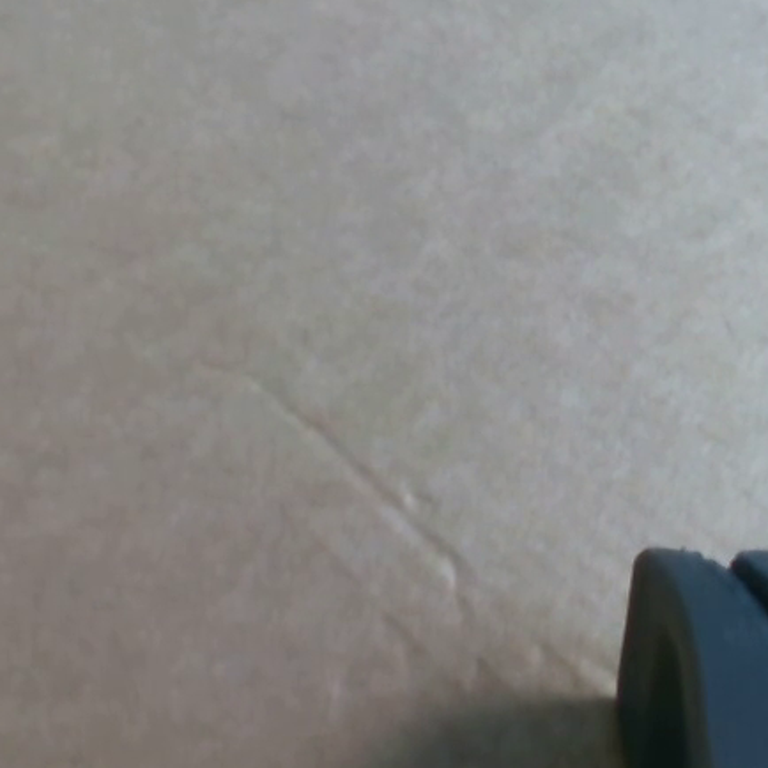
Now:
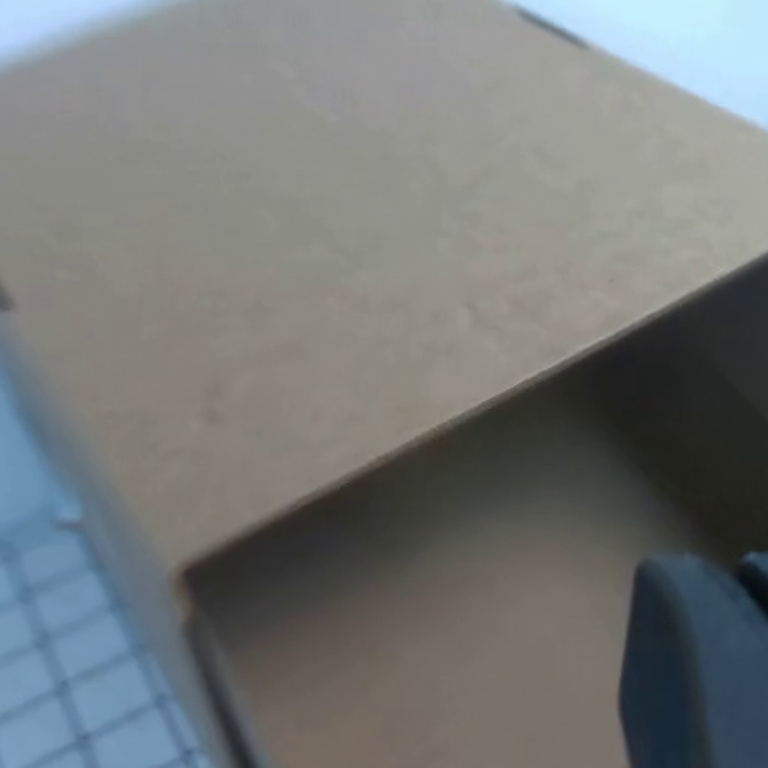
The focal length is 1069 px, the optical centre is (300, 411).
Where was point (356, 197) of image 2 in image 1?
[296, 209]
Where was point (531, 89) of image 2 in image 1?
out of view
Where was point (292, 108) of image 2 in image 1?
out of view
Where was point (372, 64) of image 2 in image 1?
out of view
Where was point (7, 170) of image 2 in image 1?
out of view
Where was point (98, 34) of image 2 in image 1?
out of view
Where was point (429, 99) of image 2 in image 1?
out of view
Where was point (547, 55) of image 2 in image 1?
out of view
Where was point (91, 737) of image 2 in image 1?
out of view
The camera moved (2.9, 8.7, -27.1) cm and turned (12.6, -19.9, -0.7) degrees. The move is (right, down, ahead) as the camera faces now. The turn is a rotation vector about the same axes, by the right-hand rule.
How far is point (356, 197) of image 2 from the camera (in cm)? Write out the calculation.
In image 1: (296, 209)
Lens distortion: small
Without the rotation = (296, 209) rotated by (-12.6, 19.9, 0.7) degrees = (682, 446)
Shift in x = 682 - 356 = 326 px
Pixels from centre = 682 - 300 = 382 px
Depth = (focal length × move right - pixels from centre × move ahead) / shift = (1069 × 2.9 - 382 × (-27.1)) / 326 = (3100.1 - (-10352.2)) / 326 = 13452.3 / 326 = 41.3 cm
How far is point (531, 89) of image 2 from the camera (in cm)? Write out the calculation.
In image 1: out of view, so can't triangulate
Estimated depth ≈ 44.9 cm
